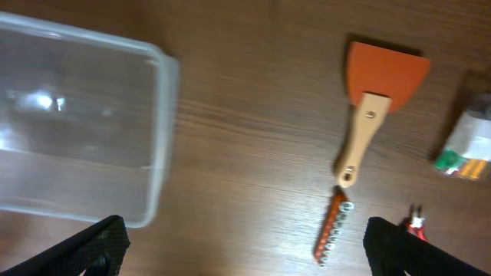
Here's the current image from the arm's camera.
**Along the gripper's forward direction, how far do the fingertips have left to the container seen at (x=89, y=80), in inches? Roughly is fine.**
about 9 in

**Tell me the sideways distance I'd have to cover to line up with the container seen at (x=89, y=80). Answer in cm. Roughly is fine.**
left: 20 cm

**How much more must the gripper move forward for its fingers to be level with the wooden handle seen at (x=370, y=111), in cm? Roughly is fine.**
about 23 cm

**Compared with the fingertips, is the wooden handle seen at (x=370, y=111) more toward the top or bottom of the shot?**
top

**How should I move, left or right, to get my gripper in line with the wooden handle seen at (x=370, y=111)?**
right

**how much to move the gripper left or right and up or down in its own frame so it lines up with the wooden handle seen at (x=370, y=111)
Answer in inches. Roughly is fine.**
right: 6 in; down: 1 in

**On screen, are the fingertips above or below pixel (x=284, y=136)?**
below

